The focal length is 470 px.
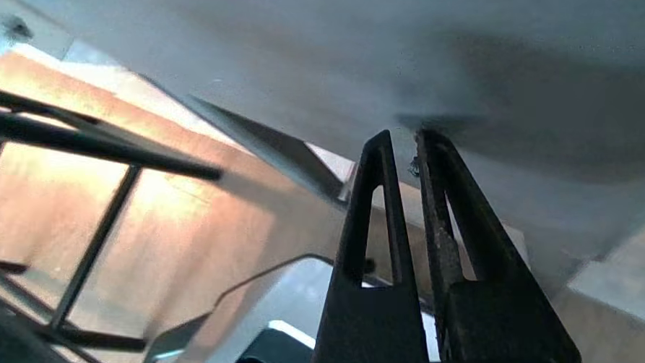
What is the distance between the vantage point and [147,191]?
42.48 inches

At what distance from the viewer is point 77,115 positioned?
1204 millimetres

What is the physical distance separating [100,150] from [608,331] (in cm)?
83.1

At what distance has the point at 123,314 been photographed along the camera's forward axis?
40.46 inches

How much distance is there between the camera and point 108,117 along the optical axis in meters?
1.184

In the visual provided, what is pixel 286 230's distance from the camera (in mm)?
909

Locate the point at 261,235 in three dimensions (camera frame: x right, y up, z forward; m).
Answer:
(-0.115, -0.103, 0.931)

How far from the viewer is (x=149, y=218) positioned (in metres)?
1.059

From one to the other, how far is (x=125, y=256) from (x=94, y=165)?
24.3cm

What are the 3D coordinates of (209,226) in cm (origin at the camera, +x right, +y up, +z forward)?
(-22.4, -9.1, 98.6)

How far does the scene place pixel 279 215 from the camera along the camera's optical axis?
924mm

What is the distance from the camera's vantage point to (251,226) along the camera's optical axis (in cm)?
94.4

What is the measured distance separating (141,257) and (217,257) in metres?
0.189

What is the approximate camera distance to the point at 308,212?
898mm

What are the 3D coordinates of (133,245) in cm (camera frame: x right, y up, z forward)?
(-40.0, -13.6, 105.9)
